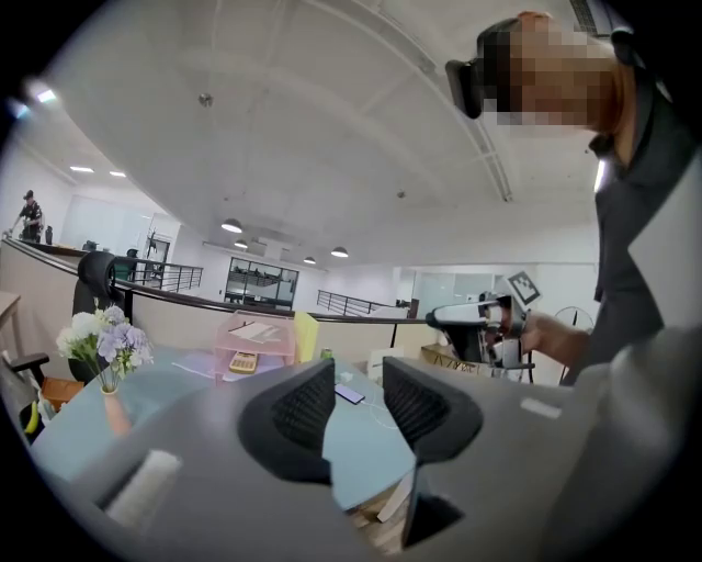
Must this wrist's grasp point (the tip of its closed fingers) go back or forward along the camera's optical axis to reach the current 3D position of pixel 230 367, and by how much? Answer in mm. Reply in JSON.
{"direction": "forward", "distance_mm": 257}

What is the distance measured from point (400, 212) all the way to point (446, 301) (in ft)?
10.63

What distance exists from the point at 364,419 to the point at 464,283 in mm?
5543

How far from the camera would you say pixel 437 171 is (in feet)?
8.58

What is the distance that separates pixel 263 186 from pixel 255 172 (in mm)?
484

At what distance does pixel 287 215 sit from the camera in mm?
4896

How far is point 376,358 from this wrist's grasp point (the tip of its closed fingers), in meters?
1.10

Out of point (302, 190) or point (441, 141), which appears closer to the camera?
point (441, 141)

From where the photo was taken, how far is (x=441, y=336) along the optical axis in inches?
71.92

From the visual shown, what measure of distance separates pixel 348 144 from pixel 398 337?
3022 mm

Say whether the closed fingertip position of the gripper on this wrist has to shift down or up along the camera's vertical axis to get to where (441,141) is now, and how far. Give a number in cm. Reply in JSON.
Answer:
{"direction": "up", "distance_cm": 220.0}

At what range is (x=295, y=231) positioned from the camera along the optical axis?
599.9 cm

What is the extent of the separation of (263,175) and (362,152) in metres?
2.28

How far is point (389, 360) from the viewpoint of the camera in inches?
4.12

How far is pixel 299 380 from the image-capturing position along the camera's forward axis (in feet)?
0.25

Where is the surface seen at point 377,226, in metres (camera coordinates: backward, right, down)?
(-5.192, 0.811, -1.681)

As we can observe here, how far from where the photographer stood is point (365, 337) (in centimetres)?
122.7

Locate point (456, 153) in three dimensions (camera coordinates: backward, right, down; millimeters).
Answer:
(-2067, 1721, -2077)

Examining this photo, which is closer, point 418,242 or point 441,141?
point 441,141

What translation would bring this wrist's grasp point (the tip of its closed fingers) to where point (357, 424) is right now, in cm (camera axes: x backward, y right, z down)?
(-35.7, 0.6, 46.0)

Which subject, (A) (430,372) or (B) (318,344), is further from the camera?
(B) (318,344)

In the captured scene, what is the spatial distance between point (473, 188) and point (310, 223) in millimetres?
4705

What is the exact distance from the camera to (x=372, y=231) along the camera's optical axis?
5330 millimetres

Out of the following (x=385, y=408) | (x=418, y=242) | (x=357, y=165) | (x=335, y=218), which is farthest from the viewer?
(x=335, y=218)

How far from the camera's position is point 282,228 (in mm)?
5833

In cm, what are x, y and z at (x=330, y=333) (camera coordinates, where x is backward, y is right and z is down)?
(-104.9, -14.7, 36.3)

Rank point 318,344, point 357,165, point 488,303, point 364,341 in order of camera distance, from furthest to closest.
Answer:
point 357,165 > point 364,341 > point 318,344 > point 488,303
